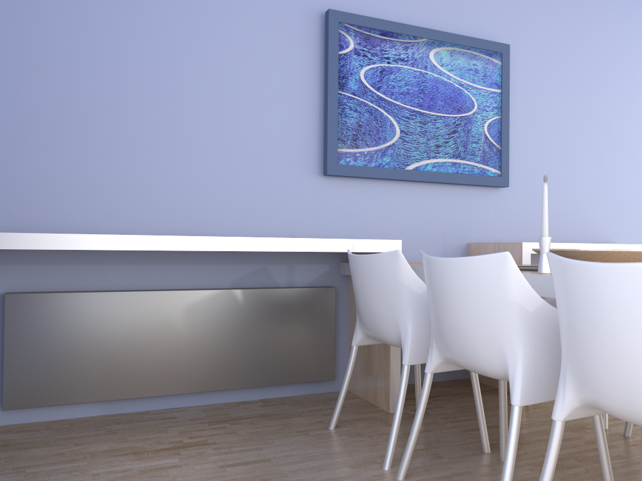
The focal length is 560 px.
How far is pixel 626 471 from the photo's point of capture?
200 centimetres

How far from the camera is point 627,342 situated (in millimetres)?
1168

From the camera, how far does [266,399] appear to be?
2.90m

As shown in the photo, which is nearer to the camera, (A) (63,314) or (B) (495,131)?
(A) (63,314)

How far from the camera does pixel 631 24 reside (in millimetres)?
4045

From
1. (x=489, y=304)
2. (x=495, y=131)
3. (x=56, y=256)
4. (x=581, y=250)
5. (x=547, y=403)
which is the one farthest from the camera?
(x=495, y=131)

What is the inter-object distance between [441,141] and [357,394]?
60.6 inches

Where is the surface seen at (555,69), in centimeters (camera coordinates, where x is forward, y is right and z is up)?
(375, 158, 115)

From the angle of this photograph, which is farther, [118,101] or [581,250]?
[118,101]

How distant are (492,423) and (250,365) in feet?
3.91

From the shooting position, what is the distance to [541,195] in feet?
12.1

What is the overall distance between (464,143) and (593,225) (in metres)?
1.25

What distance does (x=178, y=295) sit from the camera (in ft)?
8.77

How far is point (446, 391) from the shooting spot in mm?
3109

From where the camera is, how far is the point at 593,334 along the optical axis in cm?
125

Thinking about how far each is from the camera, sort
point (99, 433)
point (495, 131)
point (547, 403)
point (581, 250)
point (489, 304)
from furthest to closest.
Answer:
point (495, 131) > point (547, 403) > point (99, 433) > point (581, 250) > point (489, 304)

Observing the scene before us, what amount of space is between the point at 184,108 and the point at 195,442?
1.58 meters

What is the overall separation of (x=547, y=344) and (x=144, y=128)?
6.72 ft

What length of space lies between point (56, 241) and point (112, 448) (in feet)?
2.75

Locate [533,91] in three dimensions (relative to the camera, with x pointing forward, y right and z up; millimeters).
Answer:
(3677, 1407, 989)

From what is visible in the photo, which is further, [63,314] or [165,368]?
[165,368]

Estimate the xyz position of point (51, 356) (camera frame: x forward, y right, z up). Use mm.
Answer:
(2453, -1188, -510)

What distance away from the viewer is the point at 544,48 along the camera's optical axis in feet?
12.2
